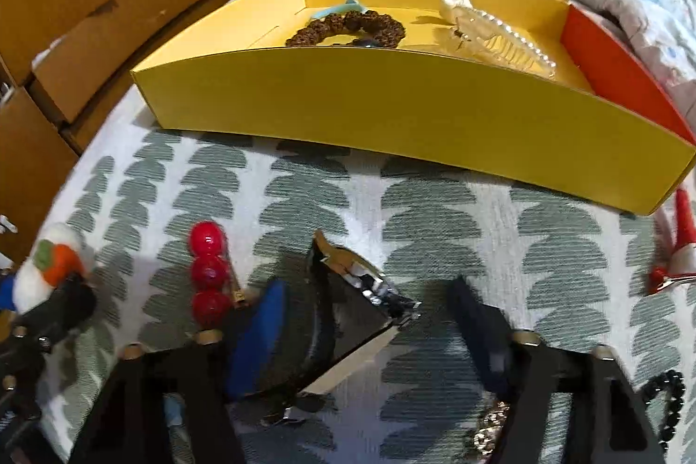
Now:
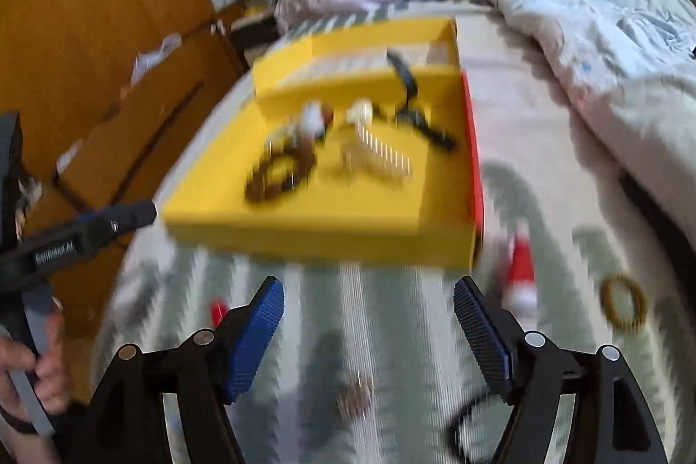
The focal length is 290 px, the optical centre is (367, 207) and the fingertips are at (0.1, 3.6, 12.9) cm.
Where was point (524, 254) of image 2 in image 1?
[689, 218]
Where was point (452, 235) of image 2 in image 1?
[665, 138]
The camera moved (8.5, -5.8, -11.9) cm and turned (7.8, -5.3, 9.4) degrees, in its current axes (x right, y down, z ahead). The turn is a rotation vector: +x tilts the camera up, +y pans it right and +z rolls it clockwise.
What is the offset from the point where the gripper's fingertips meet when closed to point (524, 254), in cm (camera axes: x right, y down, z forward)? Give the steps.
In image 1: (689, 218)
Lens distortion: too large to triangulate
Estimated depth ≈ 19.2 cm
Right of the camera ≈ 11.8 cm
Down from the camera ≈ 3.5 cm
Offset = (right, down, depth) − fingertips = (11.8, 3.5, 19.2) − (0.1, 3.6, 12.9) = (11.7, -0.1, 6.3) cm
Between the fingers? no
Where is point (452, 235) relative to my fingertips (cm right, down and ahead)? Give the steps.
In image 1: (665, 138)
Lens distortion: too large to triangulate
Estimated depth ≈ 18.0 cm
Right of the camera ≈ 5.5 cm
Down from the camera ≈ 1.8 cm
Offset = (right, down, depth) − fingertips = (5.5, 1.8, 18.0) − (0.1, 3.6, 12.9) = (5.4, -1.8, 5.1) cm
Between the fingers? no
